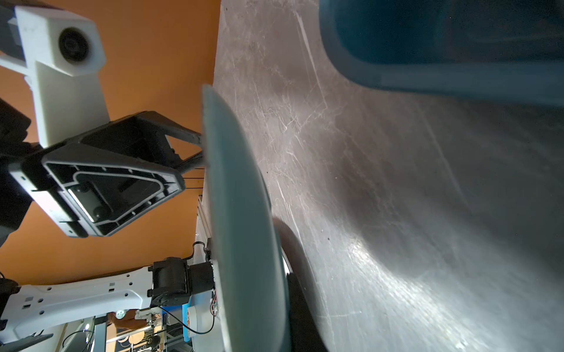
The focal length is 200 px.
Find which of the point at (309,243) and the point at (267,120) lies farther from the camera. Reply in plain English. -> the point at (267,120)
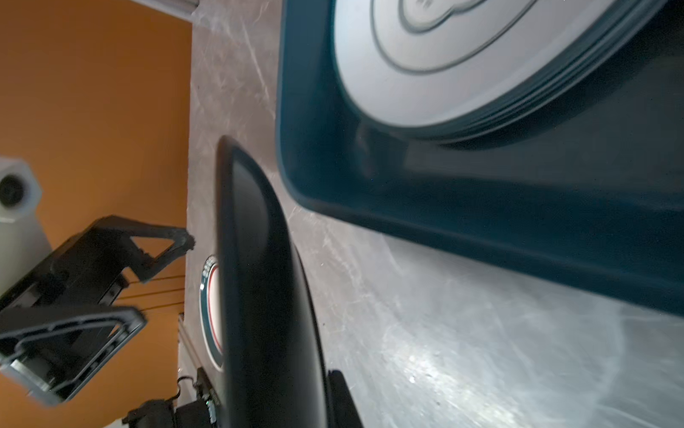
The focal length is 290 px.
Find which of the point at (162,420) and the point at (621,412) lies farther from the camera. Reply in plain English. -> the point at (162,420)
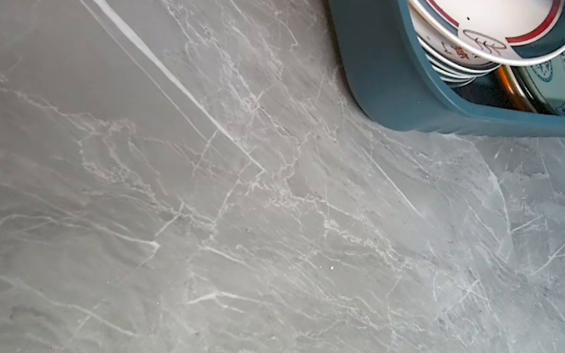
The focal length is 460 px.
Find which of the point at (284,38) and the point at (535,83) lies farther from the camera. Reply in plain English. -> the point at (535,83)
